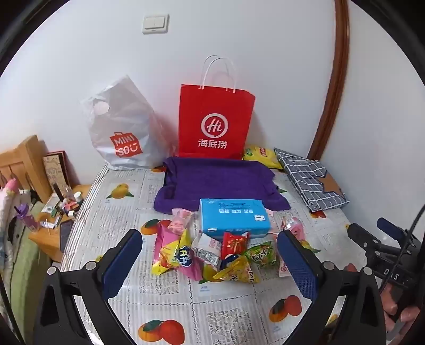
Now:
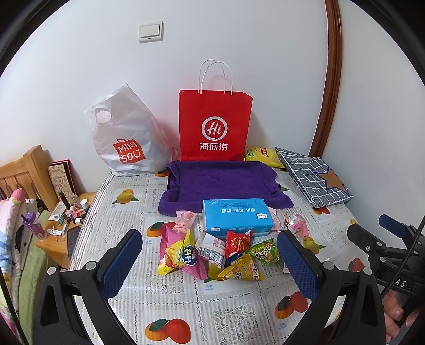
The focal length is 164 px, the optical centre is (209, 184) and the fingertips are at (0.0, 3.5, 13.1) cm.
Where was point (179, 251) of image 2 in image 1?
[174, 251]
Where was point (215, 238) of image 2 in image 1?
[212, 239]
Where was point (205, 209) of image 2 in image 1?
[202, 208]
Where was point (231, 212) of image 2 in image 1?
[228, 213]
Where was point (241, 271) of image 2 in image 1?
[237, 274]
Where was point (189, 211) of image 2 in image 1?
[185, 209]
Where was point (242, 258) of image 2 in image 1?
[239, 261]
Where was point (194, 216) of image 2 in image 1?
[190, 215]
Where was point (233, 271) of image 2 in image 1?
[229, 274]
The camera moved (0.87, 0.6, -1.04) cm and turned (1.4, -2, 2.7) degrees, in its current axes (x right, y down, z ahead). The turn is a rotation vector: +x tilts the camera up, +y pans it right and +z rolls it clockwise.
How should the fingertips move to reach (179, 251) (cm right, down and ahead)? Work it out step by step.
In image 1: (174, 251)
Lens distortion: small
With the camera's turn undone = (174, 251) rotated by (-1.4, 2, -2.7) degrees = (183, 257)
Parallax in y = 257 - 251 = 6 px, too small to triangulate
Depth by eye ≈ 27.0 cm
Right of the camera ≈ -5.4 cm
Down from the camera ≈ 11.9 cm
From the fingertips = (right, down, depth) - fingertips = (-5.4, 11.9, 27.0) - (0.0, 3.5, 13.1) = (-5.4, 8.4, 13.9) cm
If I closed now, would that point be between the fingertips? no
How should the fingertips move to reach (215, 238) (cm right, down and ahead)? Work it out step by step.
In image 1: (212, 239)
Lens distortion: small
With the camera's turn undone = (212, 239) rotated by (-1.4, 2, -2.7) degrees = (220, 243)
Parallax in x = 220 - 215 = 5 px, too small to triangulate
Depth by eye ≈ 31.8 cm
Right of the camera ≈ 1.3 cm
Down from the camera ≈ 10.9 cm
From the fingertips = (right, down, depth) - fingertips = (1.3, 10.9, 31.8) - (0.0, 3.5, 13.1) = (1.3, 7.4, 18.7) cm
If I closed now, would that point be between the fingertips? no
